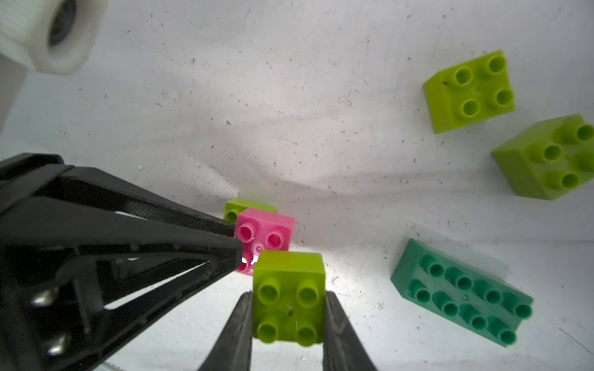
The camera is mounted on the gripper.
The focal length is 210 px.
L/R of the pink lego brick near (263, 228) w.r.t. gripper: left
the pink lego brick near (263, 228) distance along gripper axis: 3 cm
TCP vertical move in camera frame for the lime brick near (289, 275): up
